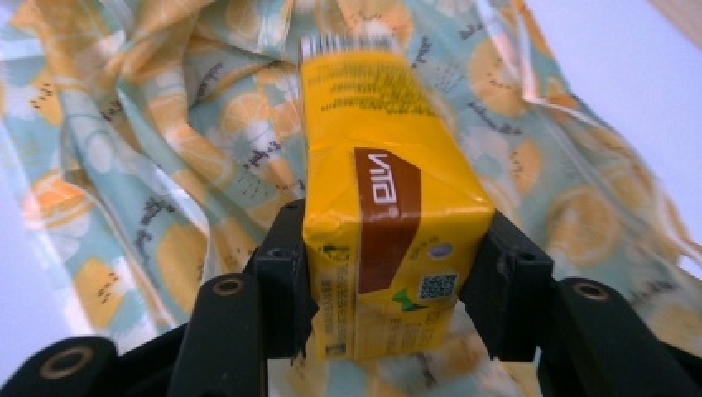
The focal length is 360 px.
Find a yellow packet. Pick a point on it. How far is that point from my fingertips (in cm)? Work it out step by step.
Where the fingertips would meet: at (379, 219), depth ≈ 11.2 cm
Yellow packet: at (401, 210), depth ≈ 7.6 cm
Ahead = object depth - fingertip depth = 7.6 - 11.2 = -3.6 cm
Right of the fingertips ≈ 0.2 cm
Down from the fingertips ≈ -0.4 cm
Distance = sqrt(ahead^2 + right^2 + down^2) = sqrt((-3.6)^2 + 0.2^2 + (-0.4)^2) = 3.6 cm
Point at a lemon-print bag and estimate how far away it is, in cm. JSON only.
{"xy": [153, 134], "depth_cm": 13.7}
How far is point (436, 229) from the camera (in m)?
0.08
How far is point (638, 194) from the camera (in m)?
0.16
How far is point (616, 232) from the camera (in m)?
0.16
